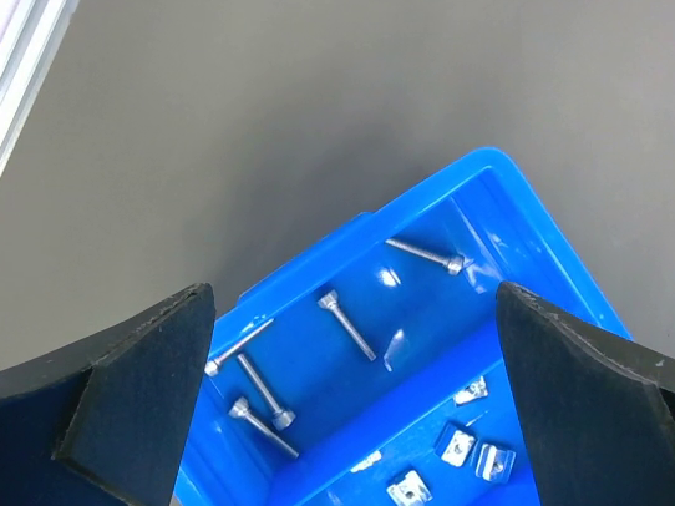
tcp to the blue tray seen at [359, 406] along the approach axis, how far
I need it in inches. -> 0.9 inches
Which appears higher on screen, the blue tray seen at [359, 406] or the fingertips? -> the fingertips
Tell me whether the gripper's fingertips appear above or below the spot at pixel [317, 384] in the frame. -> above
